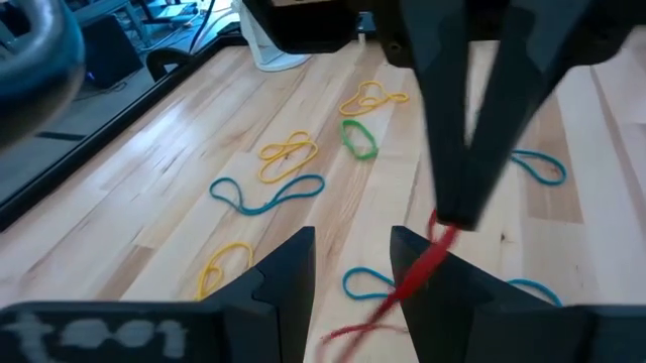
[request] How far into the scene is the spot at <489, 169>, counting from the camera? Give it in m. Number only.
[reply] 0.074
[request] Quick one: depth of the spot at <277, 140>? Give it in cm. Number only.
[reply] 40.8
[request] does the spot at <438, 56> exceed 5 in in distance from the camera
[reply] no
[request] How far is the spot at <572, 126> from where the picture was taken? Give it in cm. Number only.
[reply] 32.9
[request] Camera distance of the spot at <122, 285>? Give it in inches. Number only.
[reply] 11.5
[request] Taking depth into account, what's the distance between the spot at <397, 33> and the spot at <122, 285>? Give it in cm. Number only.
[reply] 30.9
